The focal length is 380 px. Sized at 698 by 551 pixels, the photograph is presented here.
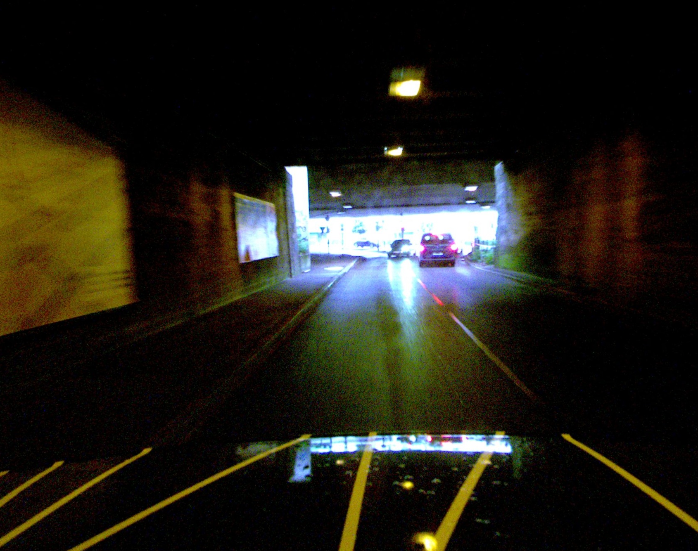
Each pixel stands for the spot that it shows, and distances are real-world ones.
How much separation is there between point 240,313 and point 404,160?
8.53 meters

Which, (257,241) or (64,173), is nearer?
(64,173)

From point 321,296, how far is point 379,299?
165 cm

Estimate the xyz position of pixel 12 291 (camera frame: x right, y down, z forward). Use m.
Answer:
(-3.20, 0.14, 3.87)

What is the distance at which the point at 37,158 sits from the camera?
4123 millimetres

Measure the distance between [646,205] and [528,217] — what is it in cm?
580

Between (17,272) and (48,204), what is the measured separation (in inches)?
31.9

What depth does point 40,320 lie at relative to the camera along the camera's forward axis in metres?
4.16

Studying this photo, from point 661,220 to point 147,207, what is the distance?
345 inches

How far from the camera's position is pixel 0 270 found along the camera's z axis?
3.75 meters

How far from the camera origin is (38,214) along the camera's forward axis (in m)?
4.14

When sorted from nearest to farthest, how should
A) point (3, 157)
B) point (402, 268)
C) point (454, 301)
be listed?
point (3, 157) < point (454, 301) < point (402, 268)

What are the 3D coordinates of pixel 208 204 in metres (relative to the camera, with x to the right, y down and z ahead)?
(-2.98, -1.54, 8.21)

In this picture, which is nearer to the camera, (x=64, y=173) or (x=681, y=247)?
(x=64, y=173)

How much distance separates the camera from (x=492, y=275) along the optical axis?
14.8 metres

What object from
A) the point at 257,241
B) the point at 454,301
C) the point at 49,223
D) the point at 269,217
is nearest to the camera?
the point at 49,223

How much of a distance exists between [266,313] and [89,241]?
401 centimetres

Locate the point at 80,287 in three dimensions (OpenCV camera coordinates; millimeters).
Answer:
(-3129, 130, 4678)

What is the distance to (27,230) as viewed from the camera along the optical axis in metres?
4.01

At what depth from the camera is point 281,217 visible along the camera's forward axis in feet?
46.4

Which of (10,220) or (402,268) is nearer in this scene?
(10,220)

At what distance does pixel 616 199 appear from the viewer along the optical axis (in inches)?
297

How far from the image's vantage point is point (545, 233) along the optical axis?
11.0 meters
